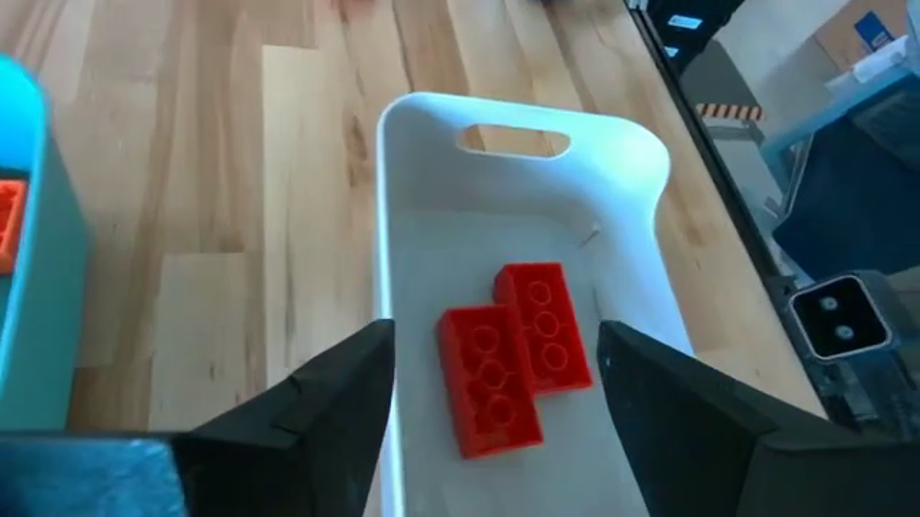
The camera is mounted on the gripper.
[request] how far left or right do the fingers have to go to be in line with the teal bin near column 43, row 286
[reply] left by 13.4 centimetres
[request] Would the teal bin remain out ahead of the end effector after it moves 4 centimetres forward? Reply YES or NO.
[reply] NO
